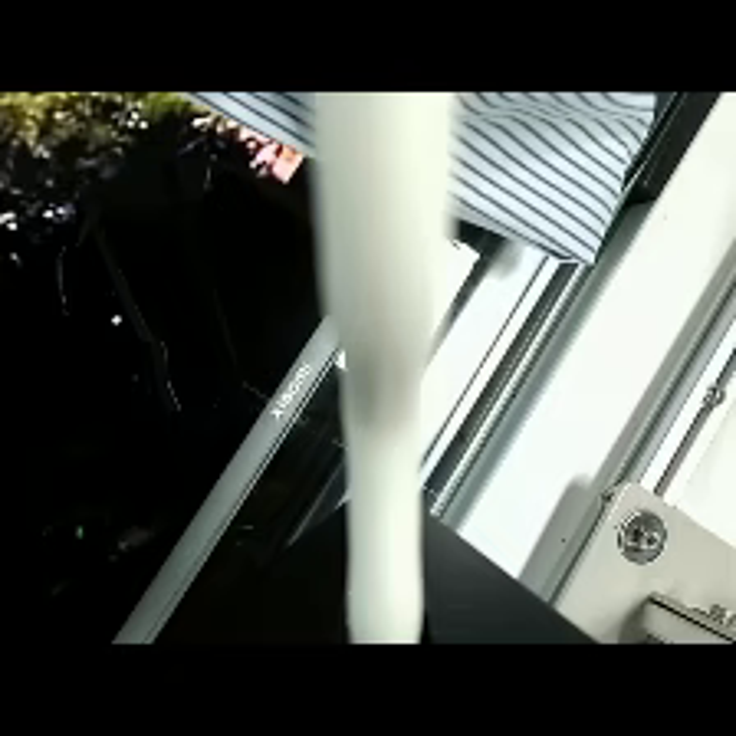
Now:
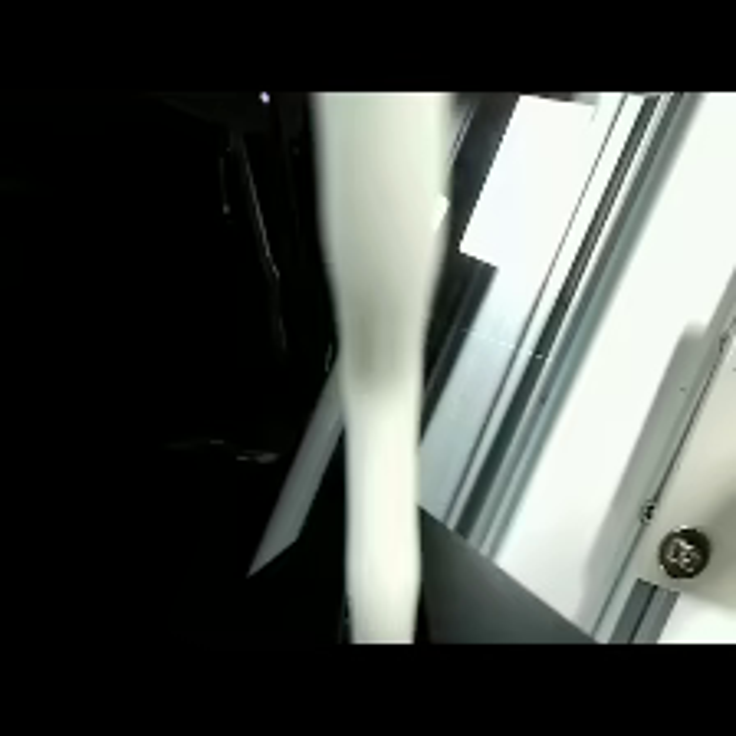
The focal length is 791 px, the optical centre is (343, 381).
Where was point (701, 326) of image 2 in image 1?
[586, 480]
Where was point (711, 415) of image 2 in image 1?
[588, 567]
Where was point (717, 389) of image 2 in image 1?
[597, 542]
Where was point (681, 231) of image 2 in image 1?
[579, 389]
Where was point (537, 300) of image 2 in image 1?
[443, 431]
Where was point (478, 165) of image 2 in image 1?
hidden
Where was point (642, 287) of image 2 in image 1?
[539, 434]
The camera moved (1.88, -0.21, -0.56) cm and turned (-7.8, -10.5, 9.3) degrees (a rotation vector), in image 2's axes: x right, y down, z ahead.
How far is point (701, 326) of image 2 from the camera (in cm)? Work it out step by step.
Match in image 1: (586, 480)
Lens distortion: small
With the camera's turn undone = (586, 480) rotated by (7.8, 10.5, -9.3) degrees = (759, 320)
Disparity in x = 759 - 701 = 58 px
Pixels from centre = 759 - 343 = 416 px
Depth = (focal length * move right - pixels from centre * move ahead) / disparity = (791 * 1.88 - 416 * (-0.56)) / 58 = (1487.08 - (-232.96)) / 58 = 1720.04 / 58 = 29.7 cm
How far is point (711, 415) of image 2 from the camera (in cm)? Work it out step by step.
Match in image 1: (588, 567)
Lens distortion: small
With the camera's turn undone = (588, 567) rotated by (7.8, 10.5, -9.3) degrees = (772, 410)
Disparity in x = 772 - 711 = 61 px
Pixels from centre = 772 - 343 = 429 px
Depth = (focal length * move right - pixels from centre * move ahead) / disparity = (791 * 1.88 - 429 * (-0.56)) / 61 = (1487.08 - (-240.24)) / 61 = 1727.32 / 61 = 28.3 cm
